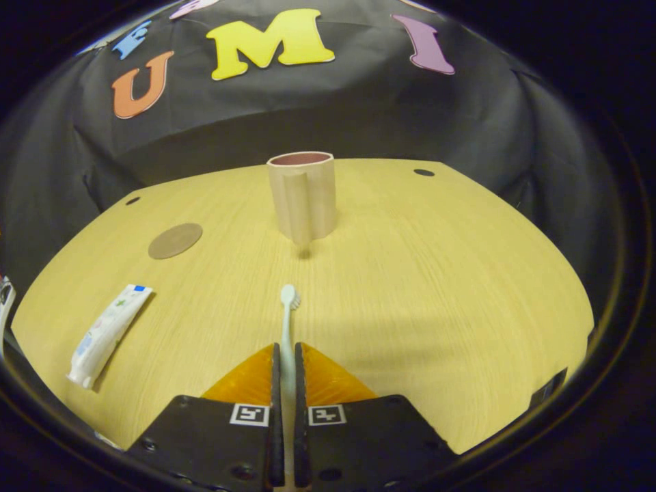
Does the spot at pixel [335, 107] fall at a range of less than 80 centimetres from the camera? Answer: Yep
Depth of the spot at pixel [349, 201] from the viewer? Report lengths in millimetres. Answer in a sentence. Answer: The distance between the lens and the spot at pixel [349, 201] is 331 millimetres.
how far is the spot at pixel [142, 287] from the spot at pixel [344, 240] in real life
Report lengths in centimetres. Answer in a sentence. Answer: The spot at pixel [142, 287] lies at a distance from the spot at pixel [344, 240] of about 23.2 centimetres.
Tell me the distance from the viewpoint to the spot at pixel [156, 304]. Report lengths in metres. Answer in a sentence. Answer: Looking through the camera, the spot at pixel [156, 304] is about 0.156 metres away.
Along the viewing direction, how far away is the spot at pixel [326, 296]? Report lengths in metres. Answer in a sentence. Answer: The estimated depth of the spot at pixel [326, 296] from the camera is 0.176 metres.
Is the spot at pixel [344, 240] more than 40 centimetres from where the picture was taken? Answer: Nope
